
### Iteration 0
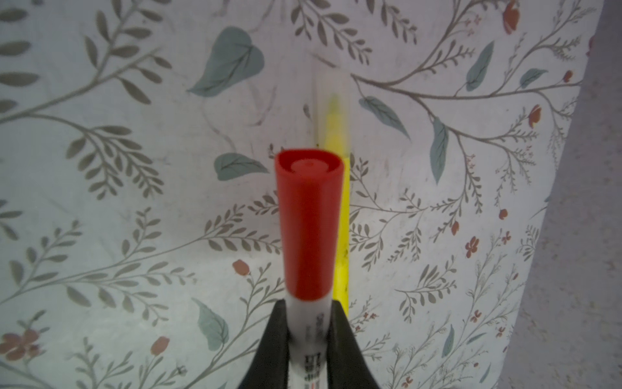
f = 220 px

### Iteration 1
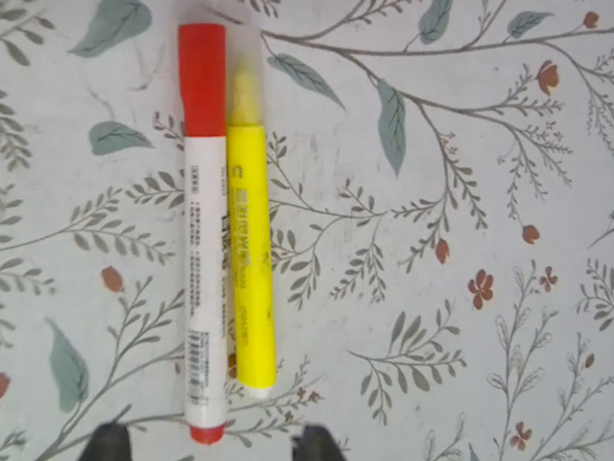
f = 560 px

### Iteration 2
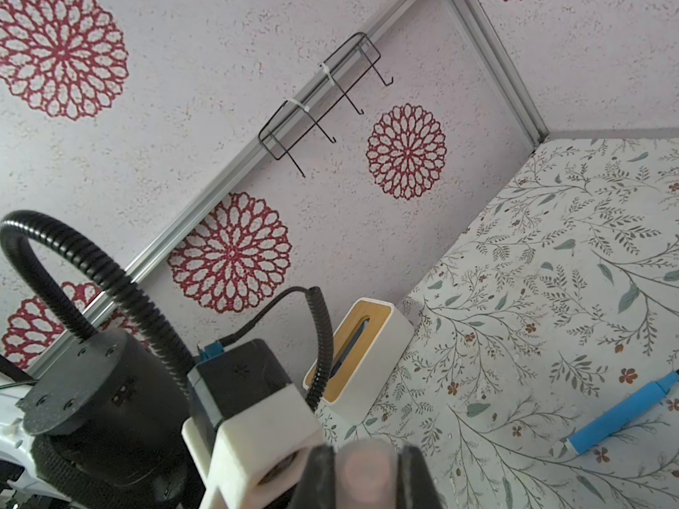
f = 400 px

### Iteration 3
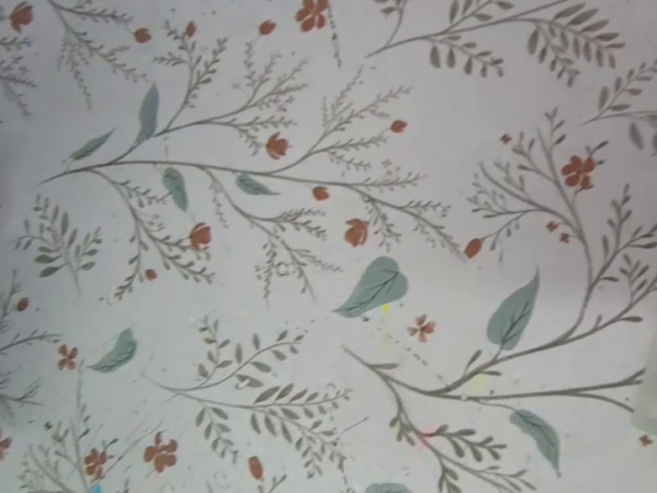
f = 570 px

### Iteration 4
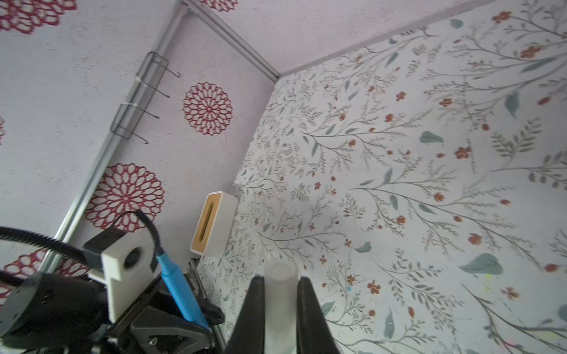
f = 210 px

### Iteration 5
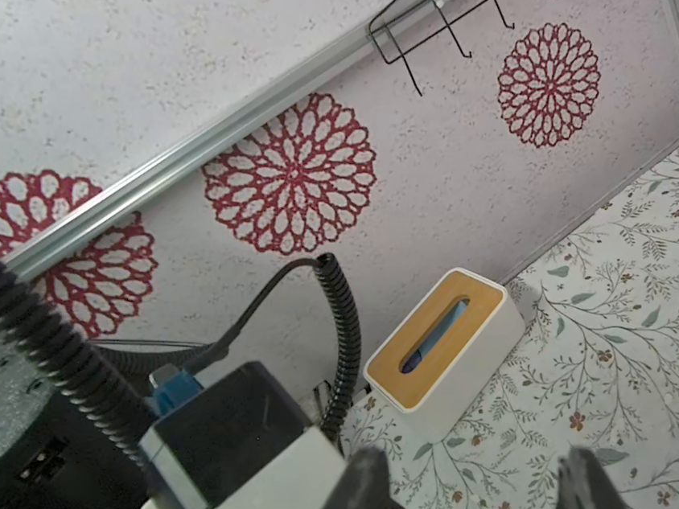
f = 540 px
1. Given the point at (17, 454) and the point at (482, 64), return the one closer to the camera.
The nearer one is the point at (17, 454).
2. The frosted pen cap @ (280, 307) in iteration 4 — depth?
About 75 millimeters.
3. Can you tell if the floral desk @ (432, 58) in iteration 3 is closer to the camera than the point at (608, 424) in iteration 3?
no
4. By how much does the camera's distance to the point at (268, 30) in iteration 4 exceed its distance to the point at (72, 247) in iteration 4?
416 millimeters.
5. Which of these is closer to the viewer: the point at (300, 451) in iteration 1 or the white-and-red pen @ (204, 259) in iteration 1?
Closer: the point at (300, 451) in iteration 1
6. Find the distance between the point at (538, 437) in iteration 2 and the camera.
It's 404 millimeters away.
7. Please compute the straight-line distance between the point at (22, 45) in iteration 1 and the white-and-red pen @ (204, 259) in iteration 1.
My estimate is 94 millimeters.
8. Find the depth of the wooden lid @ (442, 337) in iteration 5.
Around 656 millimeters.
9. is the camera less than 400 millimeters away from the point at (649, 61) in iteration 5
no
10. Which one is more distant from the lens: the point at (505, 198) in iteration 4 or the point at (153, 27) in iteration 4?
The point at (153, 27) in iteration 4 is further.
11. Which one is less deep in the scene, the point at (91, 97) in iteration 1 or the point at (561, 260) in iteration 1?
Looks like the point at (91, 97) in iteration 1.
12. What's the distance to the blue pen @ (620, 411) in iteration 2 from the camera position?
I'd say 353 millimeters.
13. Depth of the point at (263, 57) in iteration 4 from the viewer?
Depth: 775 millimeters.
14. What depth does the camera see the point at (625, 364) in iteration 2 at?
About 384 millimeters from the camera.
